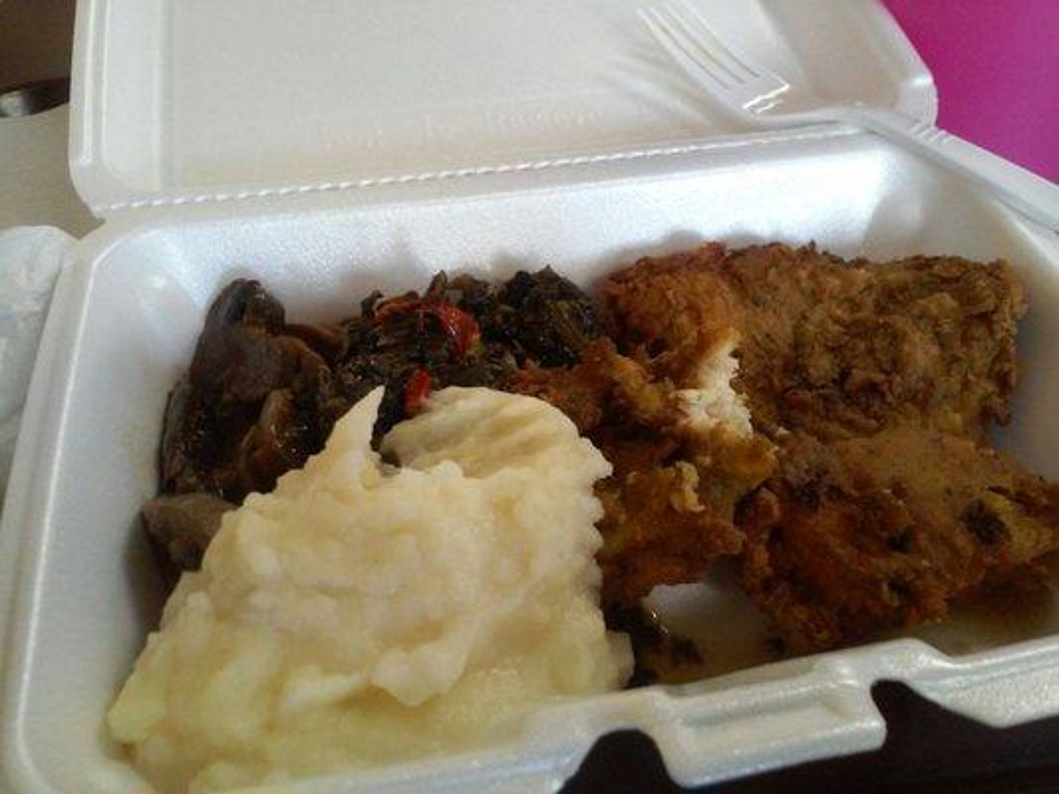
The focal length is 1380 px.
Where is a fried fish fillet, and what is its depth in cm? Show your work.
Location: (835, 336)
Endpoints: (608, 304), (1014, 360)
Span in the image = sqrt((1014 - 608)**2 + (360 - 304)**2) = 410 px
True span ~ 10.5 cm
Distance from the camera = focal length * true span / span in the image = 1380 * 10.5 / 410 = 35.3 cm
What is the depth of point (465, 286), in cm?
37.1
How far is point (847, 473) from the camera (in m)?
0.32
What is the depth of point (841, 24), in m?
0.44
